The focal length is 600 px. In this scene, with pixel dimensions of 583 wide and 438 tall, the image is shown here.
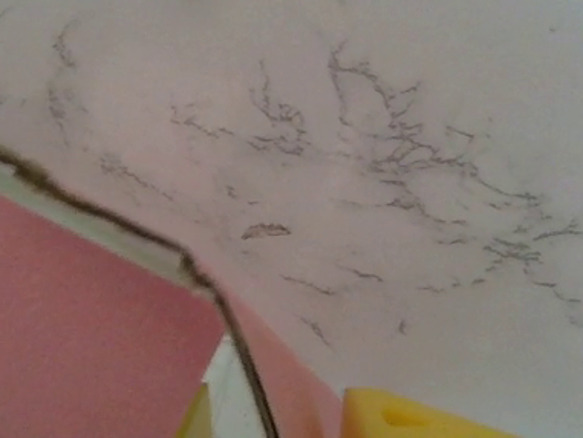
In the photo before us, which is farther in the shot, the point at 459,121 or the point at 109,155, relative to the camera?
the point at 109,155

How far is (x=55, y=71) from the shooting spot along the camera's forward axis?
211 millimetres

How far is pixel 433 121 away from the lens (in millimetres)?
181

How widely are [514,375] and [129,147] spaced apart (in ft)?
0.445

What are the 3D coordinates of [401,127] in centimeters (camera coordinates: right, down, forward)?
(3.3, -2.8, 18.2)

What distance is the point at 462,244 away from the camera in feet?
0.566

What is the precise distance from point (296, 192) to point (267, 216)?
12 millimetres

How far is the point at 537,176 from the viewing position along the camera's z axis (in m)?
0.172

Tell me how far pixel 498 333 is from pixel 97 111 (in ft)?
0.478

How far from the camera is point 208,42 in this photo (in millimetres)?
201

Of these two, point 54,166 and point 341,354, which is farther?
point 54,166

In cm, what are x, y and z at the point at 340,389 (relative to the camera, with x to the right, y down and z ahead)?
(1.4, 4.7, 17.2)

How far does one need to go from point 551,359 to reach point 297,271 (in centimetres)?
7.2

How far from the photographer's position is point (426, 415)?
0.266 feet

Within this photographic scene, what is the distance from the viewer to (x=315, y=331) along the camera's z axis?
17.6 cm

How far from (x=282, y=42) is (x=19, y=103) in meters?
0.098

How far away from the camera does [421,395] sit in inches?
6.58

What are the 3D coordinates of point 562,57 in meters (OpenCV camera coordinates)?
(0.080, -0.048, 0.177)

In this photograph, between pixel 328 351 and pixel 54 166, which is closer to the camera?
pixel 328 351

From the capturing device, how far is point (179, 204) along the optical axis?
19.2 cm

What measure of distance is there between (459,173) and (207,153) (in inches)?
3.09
